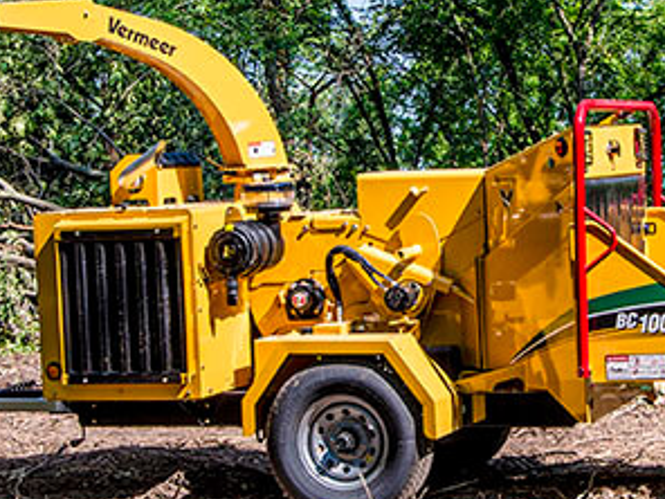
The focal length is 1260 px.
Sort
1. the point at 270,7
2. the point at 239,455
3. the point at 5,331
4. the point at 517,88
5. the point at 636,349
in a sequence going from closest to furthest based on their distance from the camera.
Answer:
the point at 636,349 → the point at 239,455 → the point at 5,331 → the point at 270,7 → the point at 517,88

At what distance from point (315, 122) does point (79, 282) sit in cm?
1292

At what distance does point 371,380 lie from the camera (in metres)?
7.60

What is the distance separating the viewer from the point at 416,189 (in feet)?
26.7

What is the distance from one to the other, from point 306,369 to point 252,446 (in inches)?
108

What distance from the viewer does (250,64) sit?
19079 millimetres

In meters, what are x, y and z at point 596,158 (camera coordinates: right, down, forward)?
(1.61, -0.56, 7.59)

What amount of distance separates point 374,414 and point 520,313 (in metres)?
1.09

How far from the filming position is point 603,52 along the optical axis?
24990 mm

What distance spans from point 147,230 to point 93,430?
3798 mm

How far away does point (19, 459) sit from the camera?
10311mm

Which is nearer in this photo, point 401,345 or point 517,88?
point 401,345

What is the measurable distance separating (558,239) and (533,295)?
40 centimetres

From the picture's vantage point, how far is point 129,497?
8.83 metres

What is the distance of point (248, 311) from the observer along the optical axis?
8485 millimetres

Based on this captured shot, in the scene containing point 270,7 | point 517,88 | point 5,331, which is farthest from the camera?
point 517,88

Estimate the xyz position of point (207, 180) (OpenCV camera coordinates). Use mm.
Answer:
(-1736, -961, 17963)

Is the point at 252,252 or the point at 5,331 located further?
the point at 5,331

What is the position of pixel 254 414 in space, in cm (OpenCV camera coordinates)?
(-48, 104, 795)

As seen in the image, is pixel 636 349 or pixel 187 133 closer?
pixel 636 349

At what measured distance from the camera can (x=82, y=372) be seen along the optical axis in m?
8.38

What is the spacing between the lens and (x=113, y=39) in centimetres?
897

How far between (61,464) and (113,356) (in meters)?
1.97
